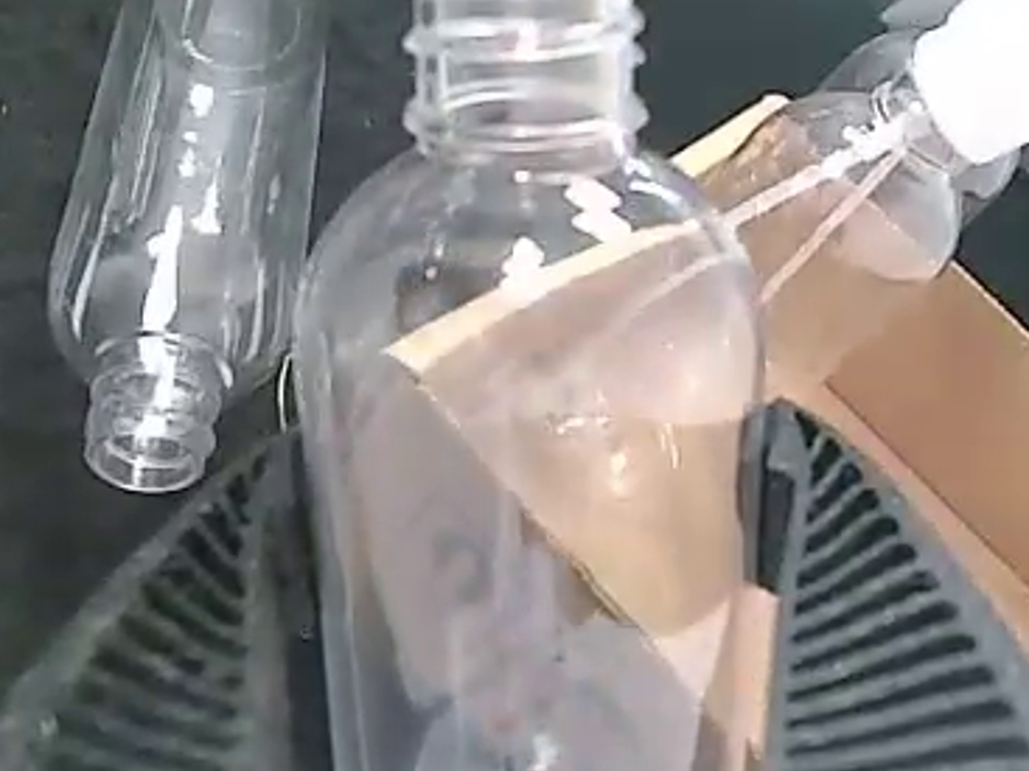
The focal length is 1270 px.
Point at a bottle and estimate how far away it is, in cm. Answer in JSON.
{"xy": [531, 346], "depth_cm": 10.6}
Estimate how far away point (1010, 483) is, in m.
0.309
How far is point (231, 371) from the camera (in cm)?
20.3
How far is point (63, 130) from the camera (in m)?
0.252
